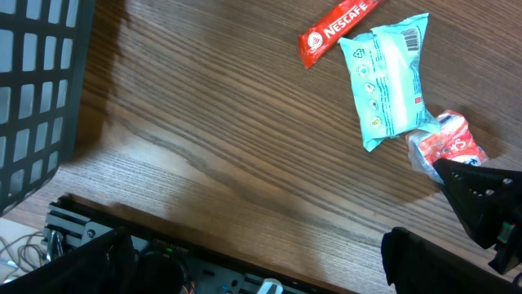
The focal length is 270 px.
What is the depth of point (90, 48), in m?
0.282
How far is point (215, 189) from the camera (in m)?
0.326
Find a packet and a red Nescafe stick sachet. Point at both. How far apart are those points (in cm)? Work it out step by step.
Packet: pixel (381, 52), depth ≈ 24.7 cm
Red Nescafe stick sachet: pixel (316, 41), depth ≈ 26.9 cm
Difference in the image plane ≈ 6.0 cm
Depth difference = 26.9 - 24.7 = 2.2 cm
Straight-line distance = √(difference in the image plane² + depth difference²) = √(6.0² + 2.2²) = 6.4 cm
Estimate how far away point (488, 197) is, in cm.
23.8
